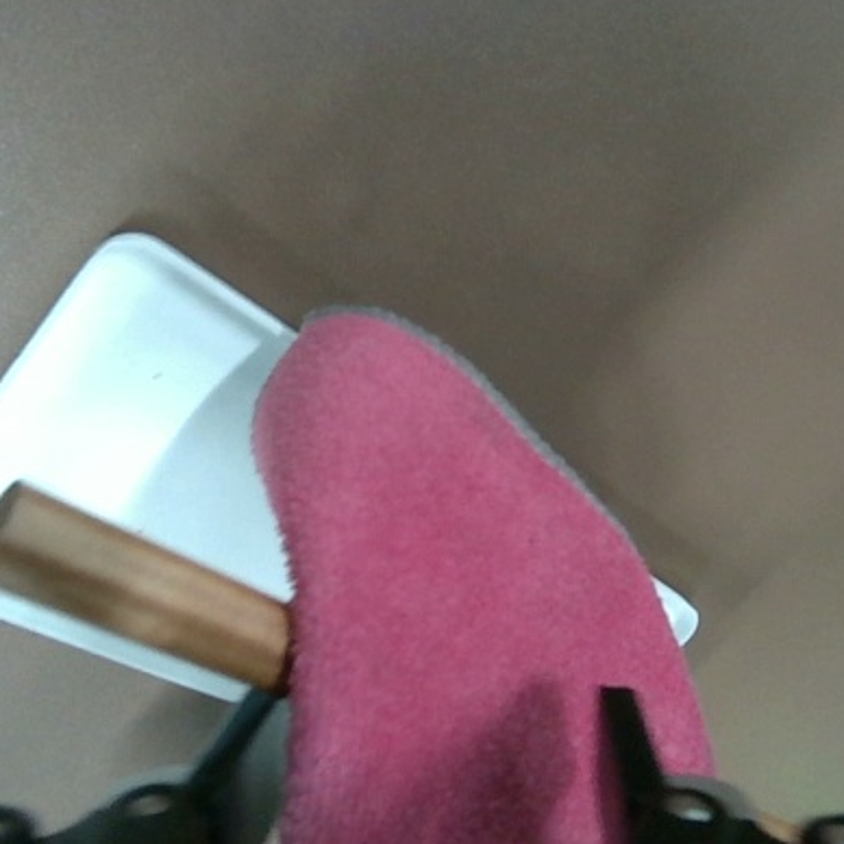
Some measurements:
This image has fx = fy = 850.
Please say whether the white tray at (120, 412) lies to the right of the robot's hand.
no
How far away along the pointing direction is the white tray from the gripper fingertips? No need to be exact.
That'd be 5 cm.
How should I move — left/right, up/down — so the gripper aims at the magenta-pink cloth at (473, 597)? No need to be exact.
1 cm to the right and 3 cm up, then it's aligned.
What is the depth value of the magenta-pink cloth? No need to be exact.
Around 16 cm.
